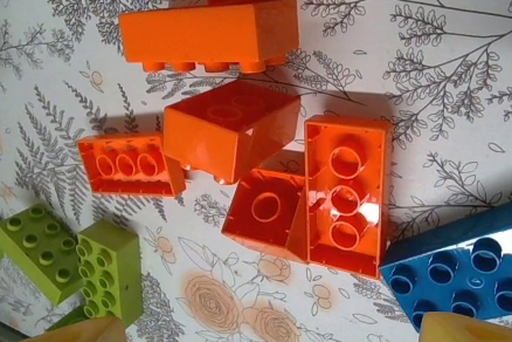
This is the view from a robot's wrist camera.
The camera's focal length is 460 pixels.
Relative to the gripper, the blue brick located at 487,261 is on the right.
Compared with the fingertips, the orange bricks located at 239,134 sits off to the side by one centimetre to the left.
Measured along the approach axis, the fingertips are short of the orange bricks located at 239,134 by seven centimetres.
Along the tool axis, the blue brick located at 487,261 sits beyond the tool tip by five centimetres.
